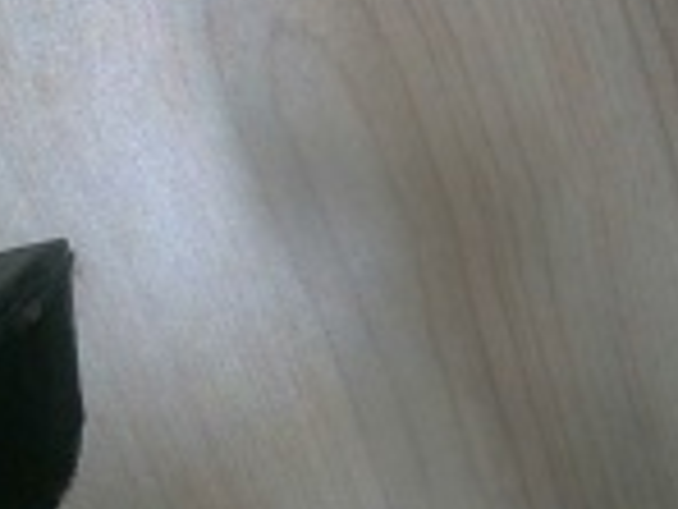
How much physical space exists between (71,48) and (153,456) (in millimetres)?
64

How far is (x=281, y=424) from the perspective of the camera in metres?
0.157

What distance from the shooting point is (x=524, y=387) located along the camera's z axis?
153 mm

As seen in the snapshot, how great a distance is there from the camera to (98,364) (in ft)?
0.515

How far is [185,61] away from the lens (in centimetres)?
14.5

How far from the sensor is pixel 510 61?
5.61 inches

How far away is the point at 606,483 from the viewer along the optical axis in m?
0.156

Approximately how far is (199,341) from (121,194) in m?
0.025

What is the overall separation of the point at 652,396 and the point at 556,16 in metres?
0.060

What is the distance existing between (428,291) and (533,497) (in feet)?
0.124

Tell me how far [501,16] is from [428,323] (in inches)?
1.84

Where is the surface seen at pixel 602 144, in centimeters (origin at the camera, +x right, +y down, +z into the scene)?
(3.8, -1.6, 14.4)

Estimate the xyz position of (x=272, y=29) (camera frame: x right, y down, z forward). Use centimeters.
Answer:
(-0.9, -3.2, 14.4)

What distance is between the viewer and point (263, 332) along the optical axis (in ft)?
0.505

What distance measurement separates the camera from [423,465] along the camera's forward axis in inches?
6.20

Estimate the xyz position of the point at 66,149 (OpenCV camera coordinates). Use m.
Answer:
(-0.040, -0.016, 0.149)

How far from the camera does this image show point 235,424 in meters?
0.158
